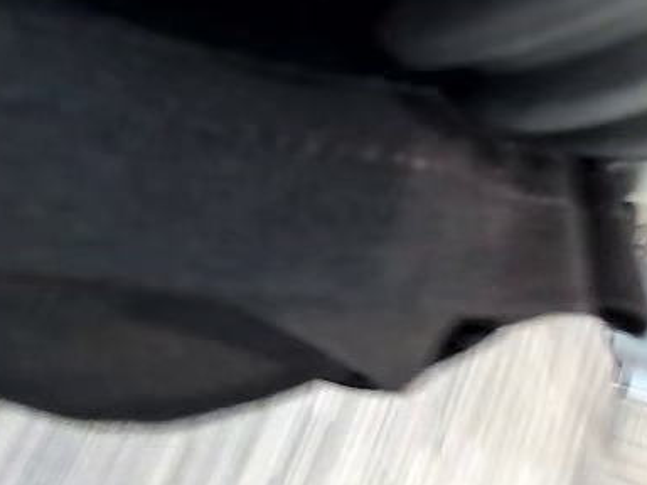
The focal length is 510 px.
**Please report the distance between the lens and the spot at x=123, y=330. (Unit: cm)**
7.0 cm.

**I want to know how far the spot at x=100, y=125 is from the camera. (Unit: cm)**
6.2 cm.

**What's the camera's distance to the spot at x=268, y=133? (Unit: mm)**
67 mm.

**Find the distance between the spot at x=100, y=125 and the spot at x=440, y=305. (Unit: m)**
0.053 m.

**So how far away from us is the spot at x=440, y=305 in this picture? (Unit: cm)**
7.7 cm.

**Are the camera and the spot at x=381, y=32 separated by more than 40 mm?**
Yes.

